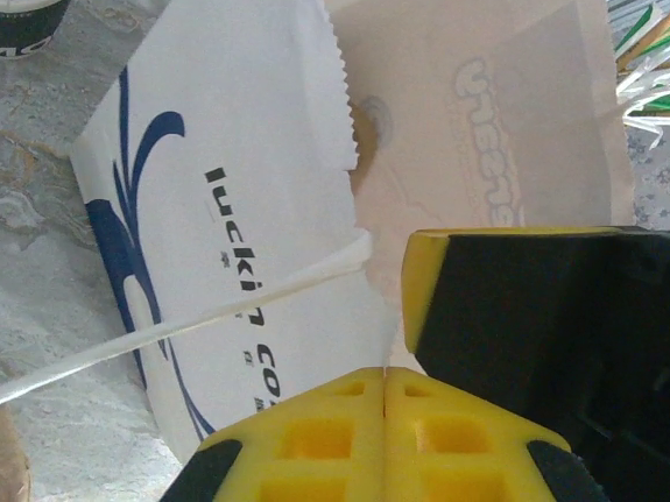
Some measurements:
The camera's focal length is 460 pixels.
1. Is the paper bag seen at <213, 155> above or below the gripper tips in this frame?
above
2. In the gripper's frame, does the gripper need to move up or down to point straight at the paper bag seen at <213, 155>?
up
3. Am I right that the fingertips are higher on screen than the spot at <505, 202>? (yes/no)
no
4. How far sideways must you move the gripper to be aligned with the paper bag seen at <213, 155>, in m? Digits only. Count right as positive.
-0.057
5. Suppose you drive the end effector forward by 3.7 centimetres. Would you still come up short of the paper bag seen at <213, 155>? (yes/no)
yes
